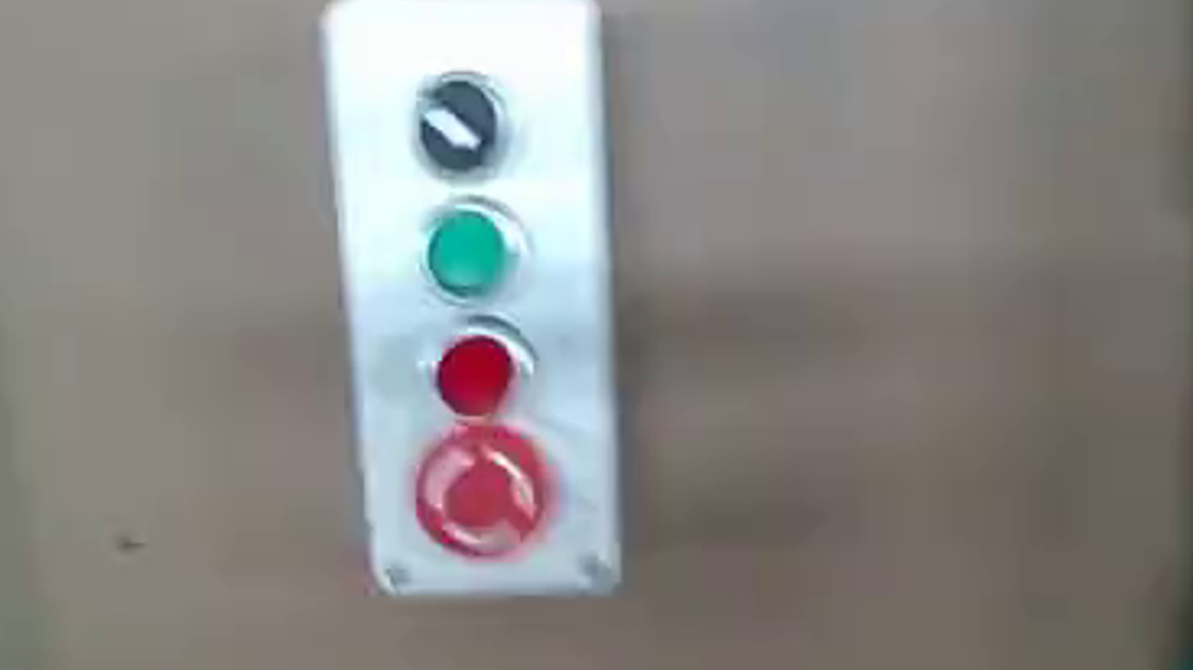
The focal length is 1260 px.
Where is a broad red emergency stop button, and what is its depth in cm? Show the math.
Position in the image: (485, 492)
Opposite edges: (417, 492), (550, 492)
Apparent span = 550 − 417 = 133 px
Actual span ≈ 3.7 cm
Distance from the camera = focal length × actual span / apparent span = 1260 × 3.7 / 133 = 35.1 cm
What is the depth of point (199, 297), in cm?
42.0
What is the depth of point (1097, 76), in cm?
39.6
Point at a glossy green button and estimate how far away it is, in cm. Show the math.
Position in the image: (472, 255)
Opposite edges: (471, 206), (471, 297)
Apparent span = 297 − 206 = 91 px
Actual span ≈ 2.4 cm
Distance from the camera = focal length × actual span / apparent span = 1260 × 2.4 / 91 = 33.2 cm
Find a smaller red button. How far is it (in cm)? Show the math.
Position in the image: (479, 369)
Opposite edges: (446, 404), (506, 345)
Apparent span = √((506 − 446)² + (404 − 345)²) = 84 px
Actual span ≈ 2.3 cm
Distance from the camera = focal length × actual span / apparent span = 1260 × 2.3 / 84 = 34.5 cm
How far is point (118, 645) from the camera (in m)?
0.452
